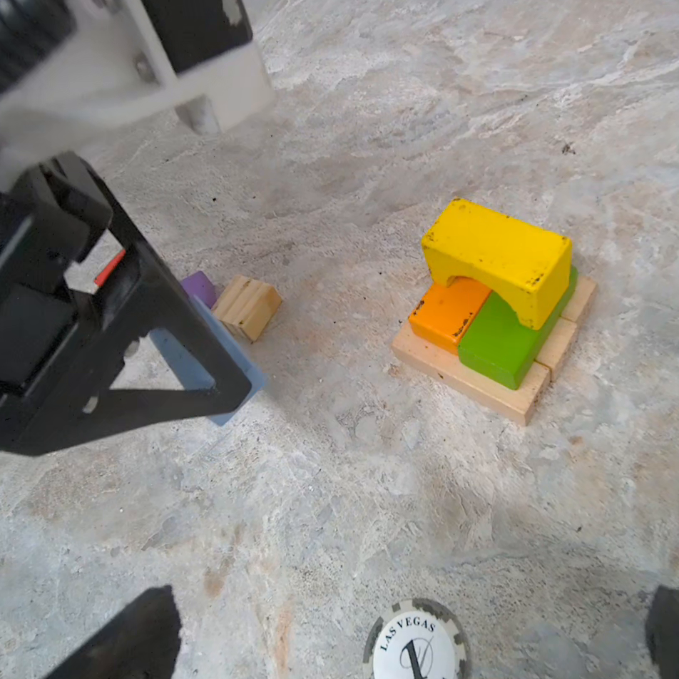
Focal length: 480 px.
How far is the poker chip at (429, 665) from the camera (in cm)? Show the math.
Real size: about 4.0 cm
Opposite edges: (366, 665), (468, 665)
Apparent size = 468 - 366 = 102 px
Depth = focal length * real size / apparent size = 480 * 4.0 / 102 = 18.8 cm
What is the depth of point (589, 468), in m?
0.21
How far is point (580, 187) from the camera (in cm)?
28.4
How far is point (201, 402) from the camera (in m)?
0.19
